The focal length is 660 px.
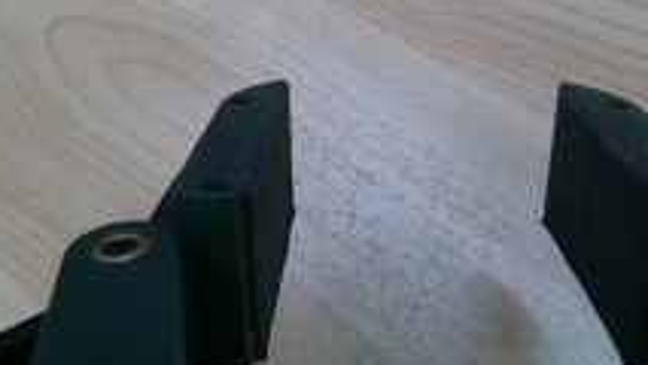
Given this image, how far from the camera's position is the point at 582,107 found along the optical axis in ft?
0.30

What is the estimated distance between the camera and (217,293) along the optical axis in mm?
77

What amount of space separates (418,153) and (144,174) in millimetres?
56

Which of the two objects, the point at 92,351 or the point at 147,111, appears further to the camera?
the point at 147,111

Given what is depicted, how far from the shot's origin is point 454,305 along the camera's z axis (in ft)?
0.40

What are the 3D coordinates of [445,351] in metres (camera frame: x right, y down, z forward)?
(0.021, 0.029, 0.117)

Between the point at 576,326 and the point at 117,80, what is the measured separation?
0.11 metres

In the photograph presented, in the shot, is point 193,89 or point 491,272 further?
point 193,89

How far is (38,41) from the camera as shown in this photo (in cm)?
15.8

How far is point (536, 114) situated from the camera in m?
0.14

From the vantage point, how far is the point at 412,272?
0.12m

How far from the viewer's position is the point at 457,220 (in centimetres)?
12.9

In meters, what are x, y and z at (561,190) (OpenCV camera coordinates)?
(0.036, 0.001, 0.097)

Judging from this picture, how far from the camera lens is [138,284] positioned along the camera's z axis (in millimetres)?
66

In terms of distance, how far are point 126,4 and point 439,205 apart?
93mm

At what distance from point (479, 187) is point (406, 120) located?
0.02 metres

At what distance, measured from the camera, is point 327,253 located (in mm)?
127

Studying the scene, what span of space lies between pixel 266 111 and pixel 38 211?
0.07 meters

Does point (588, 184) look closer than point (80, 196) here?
Yes

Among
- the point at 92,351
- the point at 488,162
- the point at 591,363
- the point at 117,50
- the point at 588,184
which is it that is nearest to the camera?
the point at 92,351

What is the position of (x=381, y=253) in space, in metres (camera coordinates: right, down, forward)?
(0.011, 0.013, 0.126)

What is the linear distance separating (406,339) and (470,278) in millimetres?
17

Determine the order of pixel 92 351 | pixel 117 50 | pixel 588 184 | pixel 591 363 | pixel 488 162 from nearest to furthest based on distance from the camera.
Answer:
pixel 92 351, pixel 588 184, pixel 591 363, pixel 488 162, pixel 117 50
